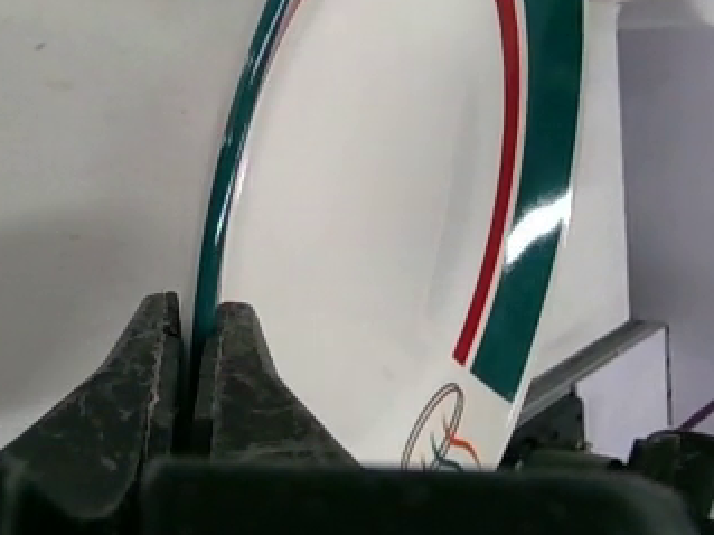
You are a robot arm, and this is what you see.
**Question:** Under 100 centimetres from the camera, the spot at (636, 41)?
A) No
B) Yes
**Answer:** B

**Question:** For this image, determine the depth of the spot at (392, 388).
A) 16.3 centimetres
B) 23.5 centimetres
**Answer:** B

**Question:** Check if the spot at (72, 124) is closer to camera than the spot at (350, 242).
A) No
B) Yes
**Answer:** A

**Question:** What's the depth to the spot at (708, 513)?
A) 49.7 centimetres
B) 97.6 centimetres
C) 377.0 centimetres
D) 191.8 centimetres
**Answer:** A

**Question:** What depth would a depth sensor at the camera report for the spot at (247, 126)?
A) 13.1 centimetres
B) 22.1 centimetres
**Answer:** A

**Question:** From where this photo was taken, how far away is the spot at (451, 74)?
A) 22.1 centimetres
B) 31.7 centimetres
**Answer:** A

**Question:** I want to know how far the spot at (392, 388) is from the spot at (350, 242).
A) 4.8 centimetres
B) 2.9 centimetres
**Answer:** A

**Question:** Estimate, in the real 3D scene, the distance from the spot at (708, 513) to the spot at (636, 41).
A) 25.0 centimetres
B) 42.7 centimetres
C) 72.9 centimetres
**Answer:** B

